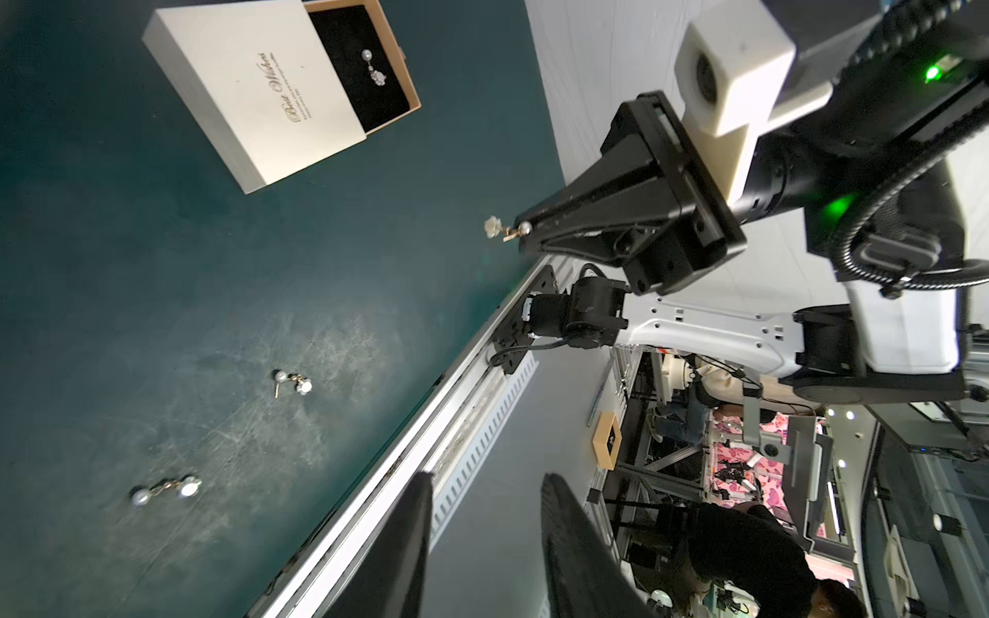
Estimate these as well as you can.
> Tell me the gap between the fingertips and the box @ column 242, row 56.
roughly 268 millimetres
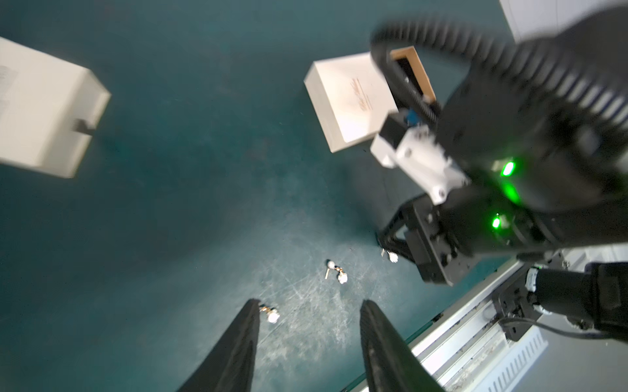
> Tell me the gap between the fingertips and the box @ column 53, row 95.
roughly 228 millimetres
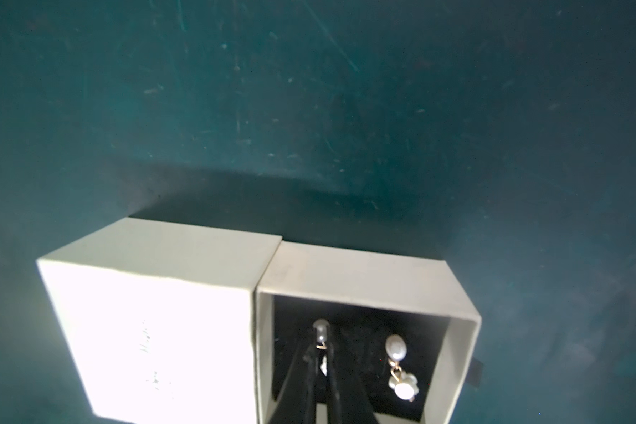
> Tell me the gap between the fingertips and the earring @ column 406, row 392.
roughly 43 millimetres
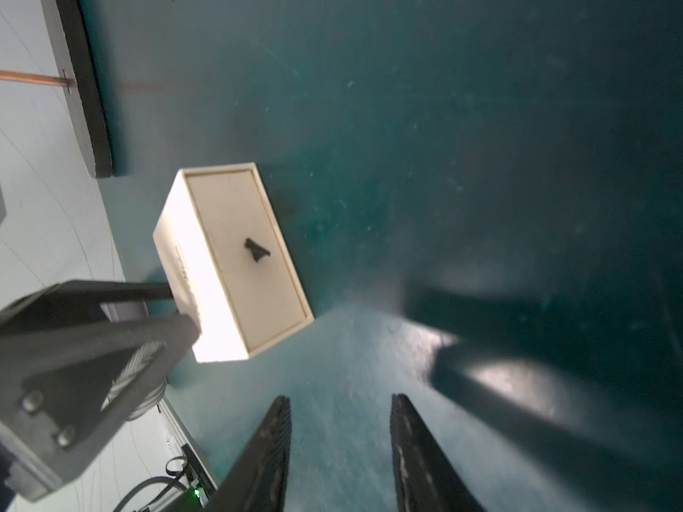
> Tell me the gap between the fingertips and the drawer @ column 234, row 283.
roughly 67 millimetres
